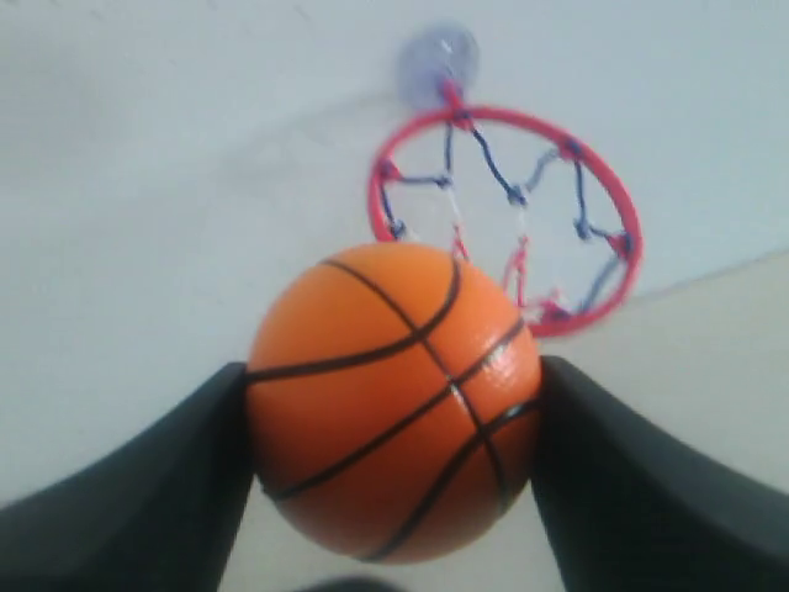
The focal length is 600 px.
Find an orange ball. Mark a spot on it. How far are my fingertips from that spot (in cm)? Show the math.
Where the fingertips would meet: at (400, 430), depth ≈ 12.0 cm
Orange ball: at (396, 360), depth ≈ 9.8 cm
Forward = object depth − fingertip depth = 9.8 − 12.0 = -2.2 cm
Right of the fingertips ≈ -0.1 cm
Down from the fingertips ≈ -1.7 cm
Straight-line distance = √(forward² + right² + down²) = √((-2.2)² + (-0.1)² + (-1.7)²) = 2.8 cm
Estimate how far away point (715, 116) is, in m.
0.35
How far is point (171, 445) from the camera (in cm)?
8.2
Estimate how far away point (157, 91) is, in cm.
21.9
